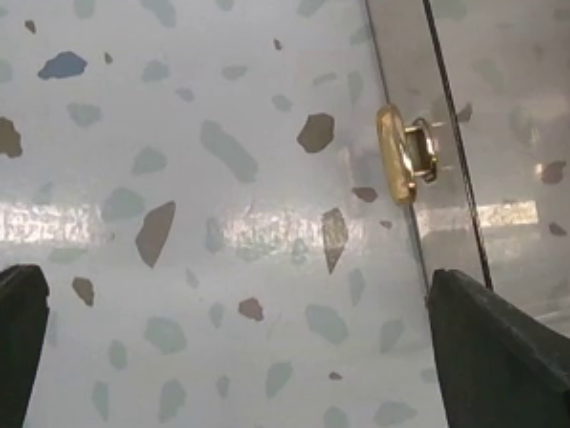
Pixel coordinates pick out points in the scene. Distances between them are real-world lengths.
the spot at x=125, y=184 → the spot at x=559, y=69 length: 20.2 cm
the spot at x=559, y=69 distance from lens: 33.9 cm
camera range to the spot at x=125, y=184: 30.6 cm
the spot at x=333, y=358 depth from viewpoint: 31.4 cm
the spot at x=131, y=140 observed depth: 30.8 cm
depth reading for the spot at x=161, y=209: 30.8 cm
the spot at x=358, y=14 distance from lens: 32.7 cm
